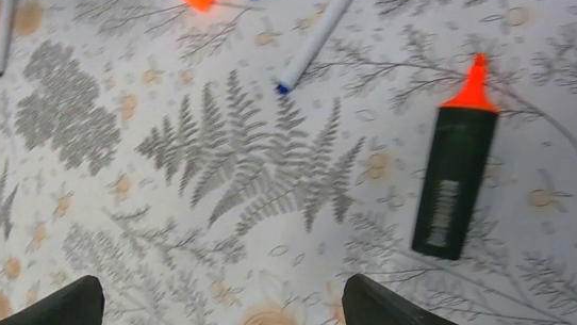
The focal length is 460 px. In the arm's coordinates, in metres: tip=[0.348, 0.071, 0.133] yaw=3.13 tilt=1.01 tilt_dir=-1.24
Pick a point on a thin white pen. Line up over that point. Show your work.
Thin white pen: at (338, 6)
Going straight down, the gripper lands at: (330, 269)
Offset right in the picture ≈ 0.008 m
Offset up in the picture ≈ 0.151 m
Picture right, in the arm's axes = (cos(yaw), sin(yaw)) = (cos(3.13), sin(3.13)) = (-1.000, 0.012)
Picture up, in the arm's axes = (-sin(yaw), cos(yaw)) = (-0.012, -1.000)
Move = offset right × picture right + offset up × picture up = 0.008 × (-1.000, 0.012) + 0.151 × (-0.012, -1.000) = (-0.010, -0.151) m
Goal = tip + move = (0.348, 0.071) + (-0.010, -0.151) = (0.338, -0.080) m
Distance to move = √((-0.010)² + (-0.151)²) = 0.151 m
Already lined up (within 0.02 m)? 0.151 ≥ 0.02, so no
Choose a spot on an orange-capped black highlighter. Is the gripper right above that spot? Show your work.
Orange-capped black highlighter: at (466, 118)
Going straight down, the gripper lands at: (330, 269)
Offset right in the picture ≈ 0.072 m
Offset up in the picture ≈ 0.073 m
Picture right, in the arm's axes = (cos(yaw), sin(yaw)) = (cos(3.13), sin(3.13)) = (-1.000, 0.012)
Picture up, in the arm's axes = (-sin(yaw), cos(yaw)) = (-0.012, -1.000)
Move = offset right × picture right + offset up × picture up = 0.072 × (-1.000, 0.012) + 0.073 × (-0.012, -1.000) = (-0.073, -0.072) m
Goal = tip + move = (0.348, 0.071) + (-0.073, -0.072) = (0.275, -0.001) m
Distance to move = √((-0.073)² + (-0.072)²) = 0.103 m
Lined up (within 0.02 m)? 0.103 ≥ 0.02, so no
